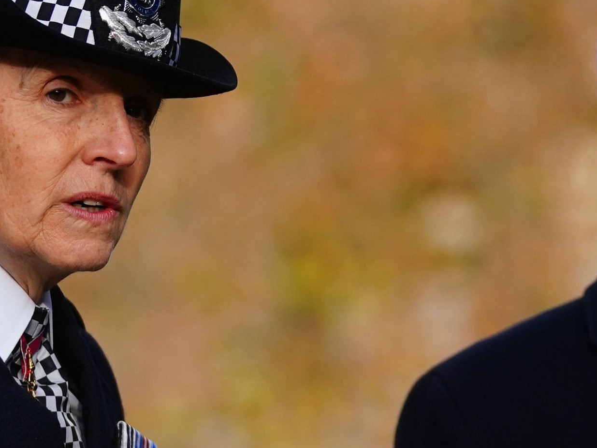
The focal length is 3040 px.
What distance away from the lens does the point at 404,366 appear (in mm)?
18494

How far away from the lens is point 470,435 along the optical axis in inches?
232

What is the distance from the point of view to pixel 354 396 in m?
18.7

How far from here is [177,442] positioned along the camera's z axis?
18.5 meters

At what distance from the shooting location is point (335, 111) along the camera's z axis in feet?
60.8

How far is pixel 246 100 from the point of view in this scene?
18542mm

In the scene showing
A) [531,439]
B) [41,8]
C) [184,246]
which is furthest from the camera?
[184,246]

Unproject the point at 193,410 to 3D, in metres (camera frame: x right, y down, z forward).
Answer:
(-0.64, 1.14, 18.51)

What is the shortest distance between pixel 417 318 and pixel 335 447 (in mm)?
987

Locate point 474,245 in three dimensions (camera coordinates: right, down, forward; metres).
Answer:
(1.08, 0.13, 18.71)

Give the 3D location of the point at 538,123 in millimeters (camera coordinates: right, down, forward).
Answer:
(1466, -616, 18578)

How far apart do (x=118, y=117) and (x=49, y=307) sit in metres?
0.45

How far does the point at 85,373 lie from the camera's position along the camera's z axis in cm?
530

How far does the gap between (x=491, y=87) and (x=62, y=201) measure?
1398cm

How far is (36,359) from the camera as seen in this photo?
510cm

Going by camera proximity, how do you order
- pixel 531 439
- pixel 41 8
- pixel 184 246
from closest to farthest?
pixel 41 8 → pixel 531 439 → pixel 184 246

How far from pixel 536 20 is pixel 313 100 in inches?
58.6

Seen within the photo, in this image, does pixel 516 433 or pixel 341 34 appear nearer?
pixel 516 433

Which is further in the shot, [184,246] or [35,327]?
[184,246]

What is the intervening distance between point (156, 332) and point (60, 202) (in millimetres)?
13483

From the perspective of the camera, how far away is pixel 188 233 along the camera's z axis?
723 inches

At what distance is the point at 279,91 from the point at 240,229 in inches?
35.1

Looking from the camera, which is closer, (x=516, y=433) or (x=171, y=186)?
(x=516, y=433)
